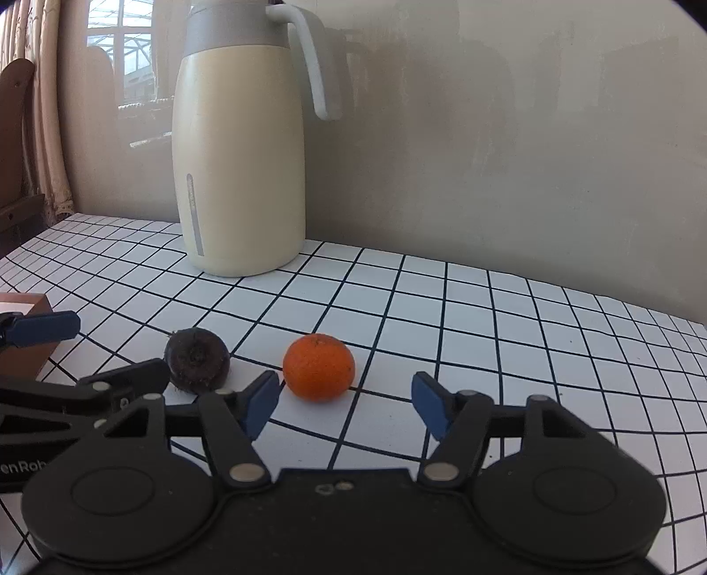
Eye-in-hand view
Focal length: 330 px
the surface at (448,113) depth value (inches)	11.3
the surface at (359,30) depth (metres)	0.262
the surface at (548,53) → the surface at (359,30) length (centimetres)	19.8
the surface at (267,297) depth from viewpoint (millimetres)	280
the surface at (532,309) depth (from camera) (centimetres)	27.7
